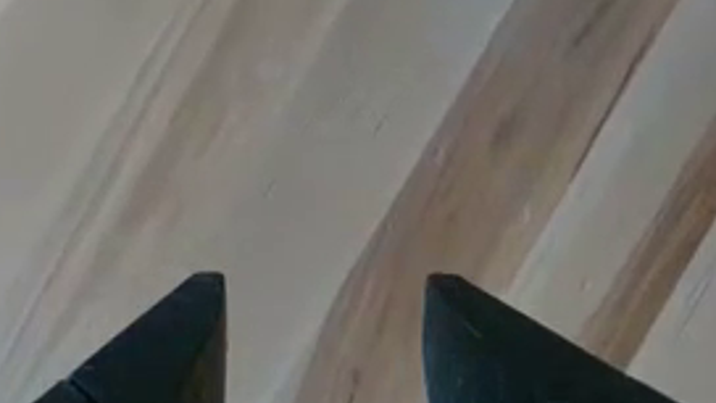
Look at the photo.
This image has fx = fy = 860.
The spot at 109,364 lies at roughly 7.6 cm from the camera.
The spot at 185,241 lies at roughly 26.1 cm from the camera.
The spot at 196,193 lies at roughly 26.1 cm from the camera.
The spot at 527,399 lies at roughly 7.8 cm from the camera.
